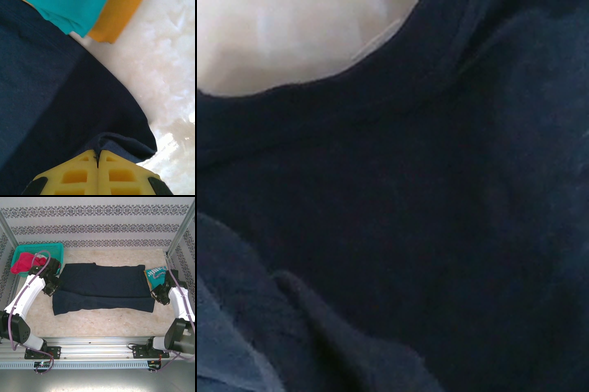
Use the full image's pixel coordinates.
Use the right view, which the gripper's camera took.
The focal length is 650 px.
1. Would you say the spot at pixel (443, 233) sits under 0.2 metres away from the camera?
no
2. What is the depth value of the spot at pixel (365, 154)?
The distance between the lens and the spot at pixel (365, 154) is 0.261 metres.
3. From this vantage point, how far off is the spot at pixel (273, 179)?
The distance between the lens and the spot at pixel (273, 179) is 0.252 metres.
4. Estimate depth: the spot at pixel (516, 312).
From the viewpoint of this photo, the spot at pixel (516, 312) is 0.283 metres away.
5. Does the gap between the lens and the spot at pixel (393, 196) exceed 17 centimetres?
yes
